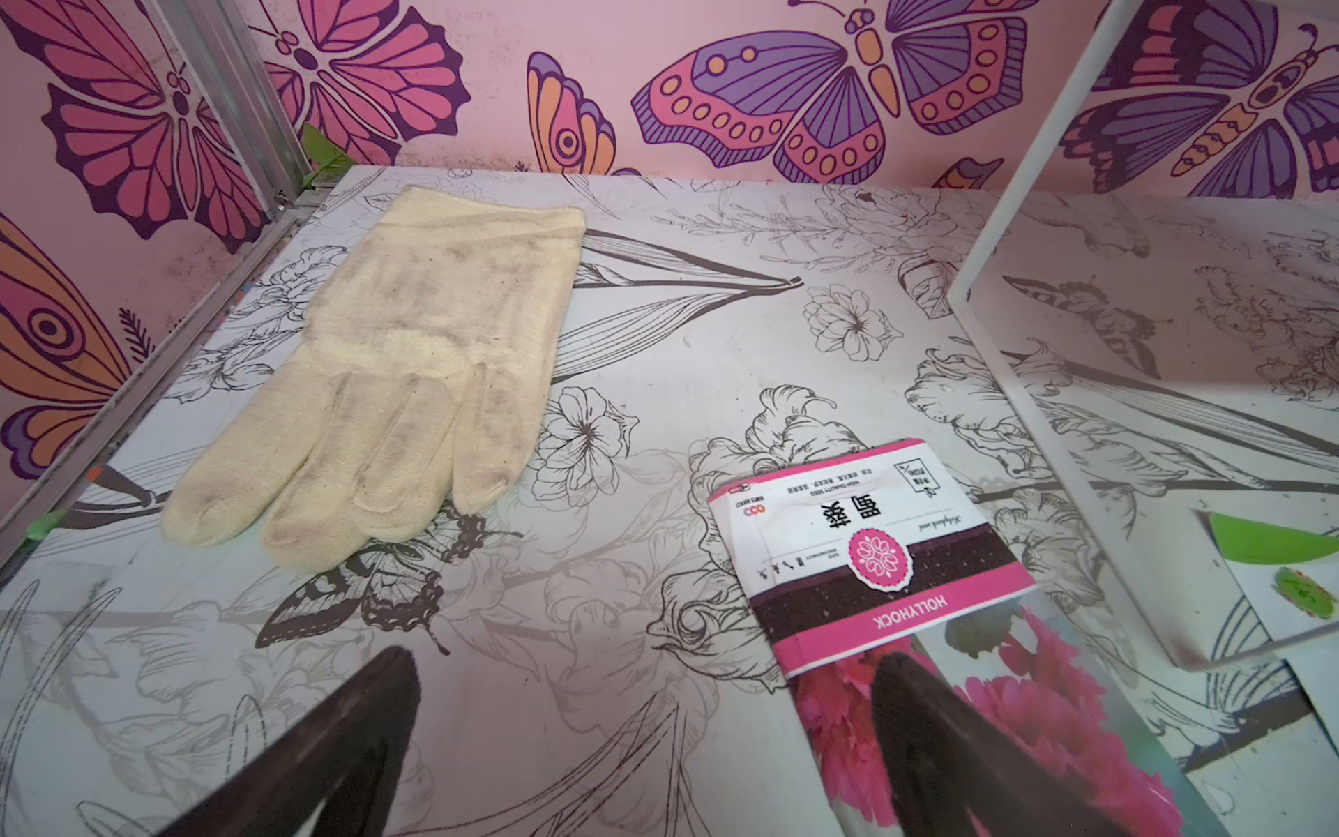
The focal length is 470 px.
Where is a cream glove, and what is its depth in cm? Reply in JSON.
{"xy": [402, 405], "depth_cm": 21.3}
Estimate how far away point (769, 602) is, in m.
0.174
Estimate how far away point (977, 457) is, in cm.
22.2
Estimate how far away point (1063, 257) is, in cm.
33.3
